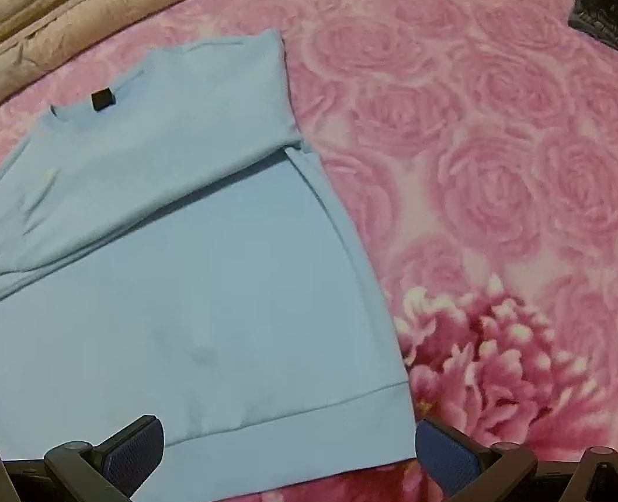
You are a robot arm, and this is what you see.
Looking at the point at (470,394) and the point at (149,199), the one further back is the point at (149,199).
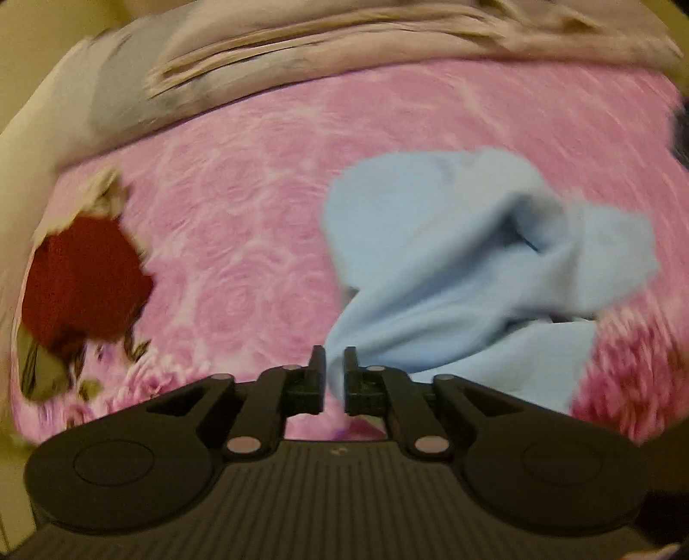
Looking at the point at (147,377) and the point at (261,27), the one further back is the point at (261,27).
